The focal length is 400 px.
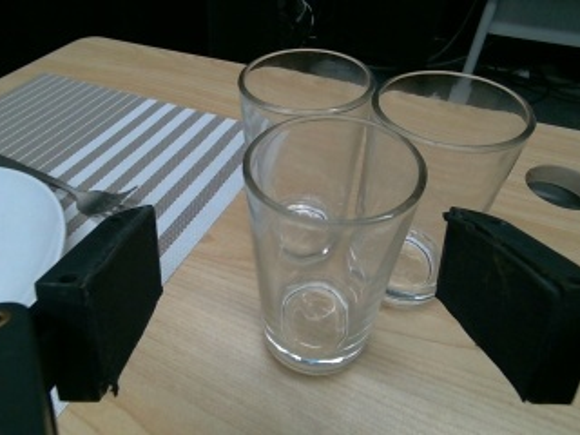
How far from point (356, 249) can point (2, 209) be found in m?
0.260

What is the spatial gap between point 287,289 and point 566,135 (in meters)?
0.318

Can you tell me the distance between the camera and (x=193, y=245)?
0.252 metres

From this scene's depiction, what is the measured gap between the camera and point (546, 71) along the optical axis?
175.3 centimetres

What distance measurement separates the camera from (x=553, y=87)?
1675 mm

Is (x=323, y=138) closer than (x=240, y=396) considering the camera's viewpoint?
Yes

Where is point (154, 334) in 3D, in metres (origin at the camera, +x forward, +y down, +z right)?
(0.209, 0.063, -0.073)

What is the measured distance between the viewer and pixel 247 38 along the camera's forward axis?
140.4 centimetres

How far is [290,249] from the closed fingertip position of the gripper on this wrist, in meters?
0.020

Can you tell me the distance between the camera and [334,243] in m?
0.125

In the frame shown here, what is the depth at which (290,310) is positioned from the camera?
0.531 ft

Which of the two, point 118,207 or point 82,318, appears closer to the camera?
point 82,318

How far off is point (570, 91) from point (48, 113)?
1.928 meters

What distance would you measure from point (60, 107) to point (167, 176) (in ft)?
0.557

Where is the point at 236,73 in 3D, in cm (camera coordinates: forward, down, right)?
(42.4, -15.6, -5.9)

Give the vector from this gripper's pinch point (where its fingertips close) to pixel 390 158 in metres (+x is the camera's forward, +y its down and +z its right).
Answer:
(0.042, -0.029, 0.037)

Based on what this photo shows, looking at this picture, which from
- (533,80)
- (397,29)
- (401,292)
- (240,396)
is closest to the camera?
(240,396)

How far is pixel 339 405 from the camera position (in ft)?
0.609

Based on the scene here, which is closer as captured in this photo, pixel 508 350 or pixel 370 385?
pixel 508 350

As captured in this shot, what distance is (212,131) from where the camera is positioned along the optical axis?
345 millimetres

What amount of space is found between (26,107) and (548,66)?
6.620 ft

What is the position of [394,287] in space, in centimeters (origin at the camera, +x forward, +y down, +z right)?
(21.6, 3.8, 5.6)

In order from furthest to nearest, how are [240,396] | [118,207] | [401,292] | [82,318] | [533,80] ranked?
[533,80] > [118,207] > [401,292] > [240,396] > [82,318]

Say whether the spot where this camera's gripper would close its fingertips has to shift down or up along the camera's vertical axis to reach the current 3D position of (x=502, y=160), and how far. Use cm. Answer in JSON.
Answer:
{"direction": "up", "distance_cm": 2.8}

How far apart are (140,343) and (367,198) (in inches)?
5.47

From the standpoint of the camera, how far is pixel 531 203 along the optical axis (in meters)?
0.283

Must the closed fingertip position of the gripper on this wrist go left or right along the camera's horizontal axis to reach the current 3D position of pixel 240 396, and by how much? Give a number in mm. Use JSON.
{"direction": "left", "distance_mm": 26}
